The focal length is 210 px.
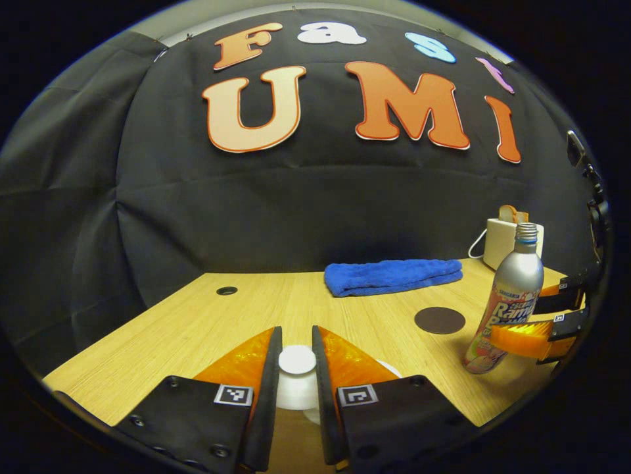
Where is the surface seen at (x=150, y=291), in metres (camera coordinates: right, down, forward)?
(-0.584, 0.221, 0.557)

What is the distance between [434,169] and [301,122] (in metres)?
0.396

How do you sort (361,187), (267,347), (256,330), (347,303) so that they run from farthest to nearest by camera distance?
(361,187), (347,303), (256,330), (267,347)

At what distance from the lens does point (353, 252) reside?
0.592 meters

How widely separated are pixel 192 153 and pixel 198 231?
276mm

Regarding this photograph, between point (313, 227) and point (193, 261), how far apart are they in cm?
40.8

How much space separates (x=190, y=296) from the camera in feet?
1.468

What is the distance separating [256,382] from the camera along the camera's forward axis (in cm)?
7.4

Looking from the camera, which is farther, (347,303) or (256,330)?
(347,303)

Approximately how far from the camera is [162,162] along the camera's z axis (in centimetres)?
49.2

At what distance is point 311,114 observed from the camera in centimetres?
47.9

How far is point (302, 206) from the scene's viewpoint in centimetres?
55.7

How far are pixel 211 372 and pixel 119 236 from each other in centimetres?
70.6

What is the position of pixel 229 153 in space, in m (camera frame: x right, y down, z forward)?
(-0.237, -0.269, 0.515)

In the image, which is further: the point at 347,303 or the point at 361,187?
the point at 361,187

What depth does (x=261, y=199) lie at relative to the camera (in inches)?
21.72

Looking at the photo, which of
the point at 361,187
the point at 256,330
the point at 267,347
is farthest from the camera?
the point at 361,187

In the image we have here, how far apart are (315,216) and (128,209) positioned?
0.606 metres

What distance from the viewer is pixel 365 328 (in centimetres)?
31.7

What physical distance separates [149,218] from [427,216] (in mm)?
853

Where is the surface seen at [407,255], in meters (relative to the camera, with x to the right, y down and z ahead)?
(0.277, 0.062, 0.585)

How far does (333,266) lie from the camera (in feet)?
1.926
